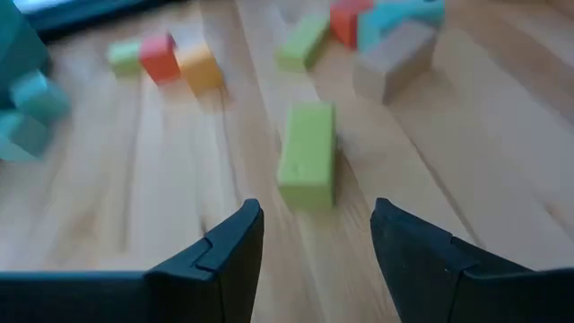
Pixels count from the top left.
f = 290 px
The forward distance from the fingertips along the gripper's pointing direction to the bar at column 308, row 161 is 2.3 inches.
